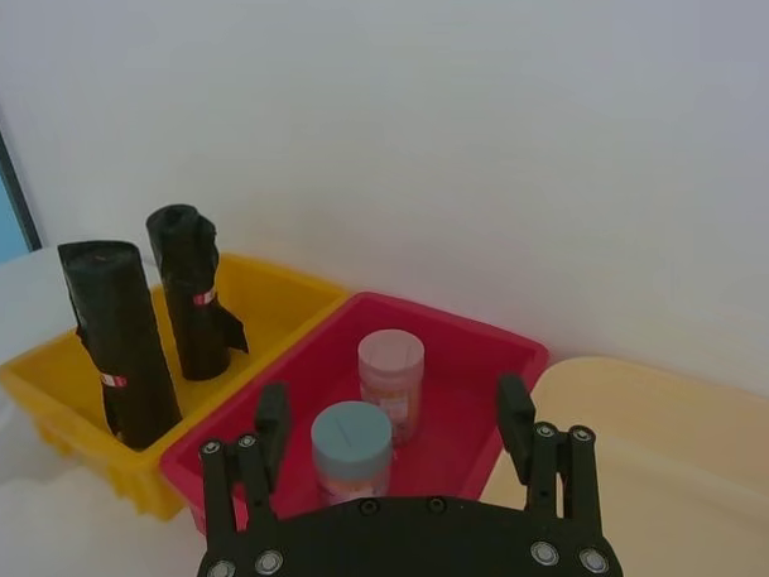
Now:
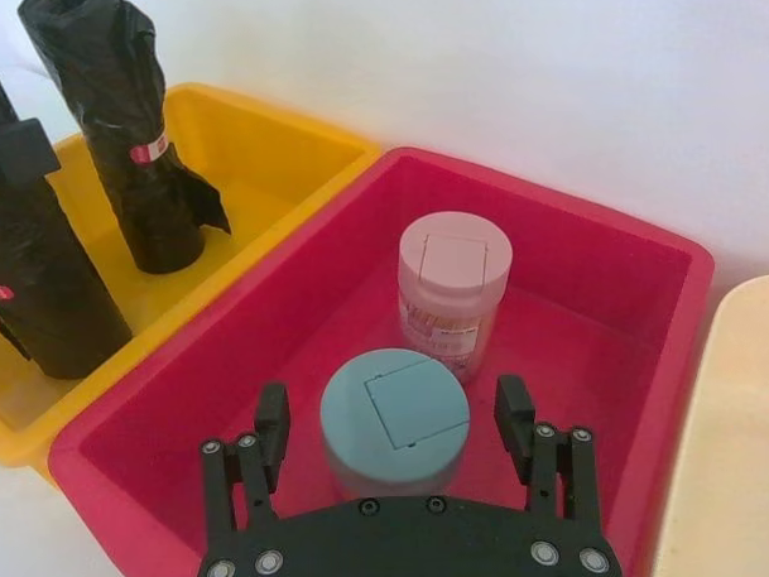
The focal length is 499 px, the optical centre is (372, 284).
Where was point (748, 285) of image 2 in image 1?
[560, 365]
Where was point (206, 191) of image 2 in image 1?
[234, 323]
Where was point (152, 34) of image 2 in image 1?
[214, 233]
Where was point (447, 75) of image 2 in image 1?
[388, 249]
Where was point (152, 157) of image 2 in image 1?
[205, 301]
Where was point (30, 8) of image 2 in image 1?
[152, 222]
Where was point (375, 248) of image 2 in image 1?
[347, 357]
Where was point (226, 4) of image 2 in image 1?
[250, 206]
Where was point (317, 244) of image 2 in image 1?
[309, 352]
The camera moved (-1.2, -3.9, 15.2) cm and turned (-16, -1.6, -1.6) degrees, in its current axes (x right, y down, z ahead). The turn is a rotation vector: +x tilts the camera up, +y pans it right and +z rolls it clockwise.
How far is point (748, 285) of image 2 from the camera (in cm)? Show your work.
Match in image 1: (560, 365)
Lens distortion: small
With the camera's turn undone = (560, 365) rotated by (16, 1.6, 1.6) degrees = (574, 230)
Parallax in x = 574 - 748 = -174 px
Pixels from centre = 574 - 372 = 202 px
Depth = (focal length * move right - pixels from centre * move ahead) / parallax = (499 * (-1.2) - 202 * 15.2) / (-174) = (-598.8 - 3070.4) / (-174) = -3669.2 / (-174) = 21.1 cm
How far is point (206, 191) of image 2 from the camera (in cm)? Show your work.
Match in image 1: (234, 323)
Lens distortion: small
With the camera's turn undone = (234, 323) rotated by (16, 1.6, 1.6) degrees = (247, 179)
Parallax in x = 247 - 206 = 41 px
Pixels from centre = 247 - 372 = -125 px
Depth = (focal length * move right - pixels from centre * move ahead) / parallax = (499 * (-1.2) - (-125) * 15.2) / 41 = (-598.8 - (-1900)) / 41 = 1301.2 / 41 = 31.7 cm
